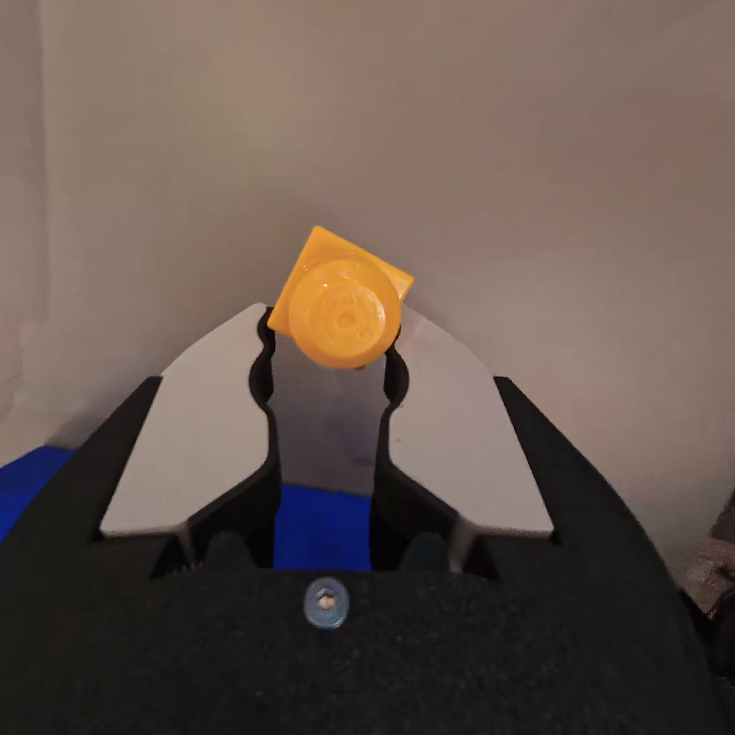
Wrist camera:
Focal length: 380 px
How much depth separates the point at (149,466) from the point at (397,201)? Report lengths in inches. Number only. 5.0
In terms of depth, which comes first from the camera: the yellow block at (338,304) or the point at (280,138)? yellow block at (338,304)
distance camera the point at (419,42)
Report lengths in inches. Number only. 6.7
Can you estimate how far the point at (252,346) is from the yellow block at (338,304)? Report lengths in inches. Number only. 1.1
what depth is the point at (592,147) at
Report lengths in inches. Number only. 7.4
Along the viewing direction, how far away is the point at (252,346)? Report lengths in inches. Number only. 4.0
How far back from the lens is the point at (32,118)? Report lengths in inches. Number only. 7.0
